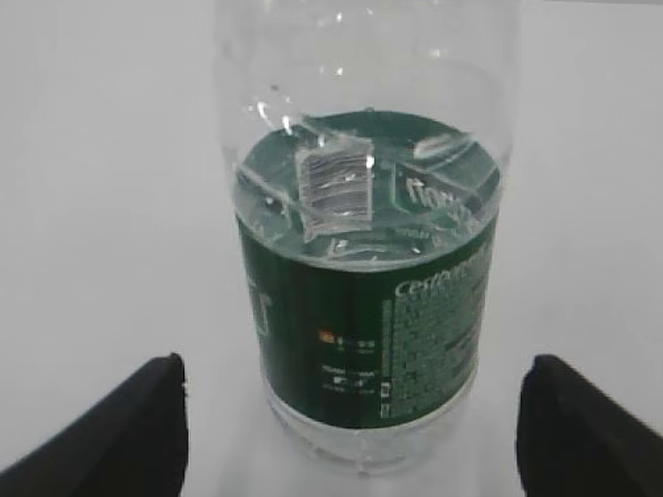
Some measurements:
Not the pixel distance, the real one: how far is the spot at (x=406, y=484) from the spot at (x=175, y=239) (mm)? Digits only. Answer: 128
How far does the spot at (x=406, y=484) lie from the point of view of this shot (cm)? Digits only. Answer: 17
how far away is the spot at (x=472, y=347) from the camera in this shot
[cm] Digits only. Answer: 16
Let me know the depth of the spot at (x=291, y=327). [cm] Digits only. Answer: 14
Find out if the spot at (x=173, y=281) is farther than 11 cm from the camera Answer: Yes
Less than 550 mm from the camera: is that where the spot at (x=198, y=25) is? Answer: Yes
